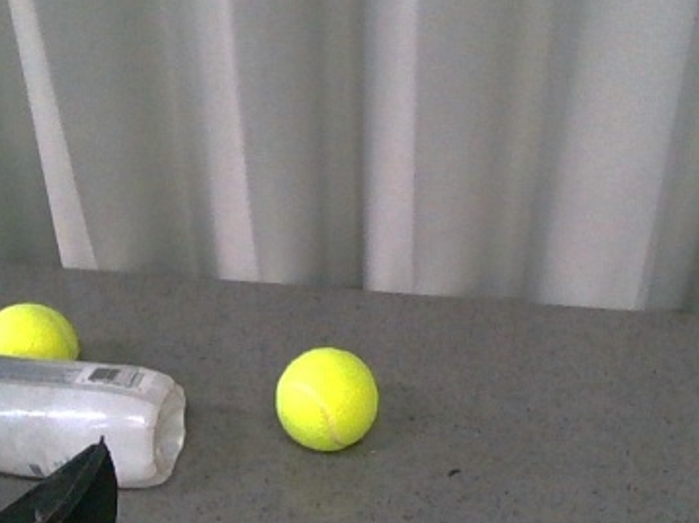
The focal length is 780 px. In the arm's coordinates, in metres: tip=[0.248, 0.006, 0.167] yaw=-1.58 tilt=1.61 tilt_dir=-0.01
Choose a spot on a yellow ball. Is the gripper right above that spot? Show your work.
Yellow ball: at (327, 391)
Going straight down, the gripper lands: below the image
Error right in the image: about -0.038 m
Error up in the image: about 0.339 m
Image right, in the arm's axes = (cos(yaw), sin(yaw)) = (cos(-1.58), sin(-1.58)) = (-0.009, -1.000)
Image up, in the arm's axes = (-sin(yaw), cos(yaw)) = (1.000, -0.009)
Move = error right * image right + error up * image up = -0.038 * (-0.009, -1.000) + 0.339 * (1.000, -0.009) = (0.339, 0.035) m
Target = tip + move = (0.248, 0.006) + (0.339, 0.035) = (0.587, 0.041) m
Distance to move = sqrt(0.339^2 + 0.035^2) = 0.341 m
Lined up (within 0.02 m)? 0.341 >= 0.02, so no
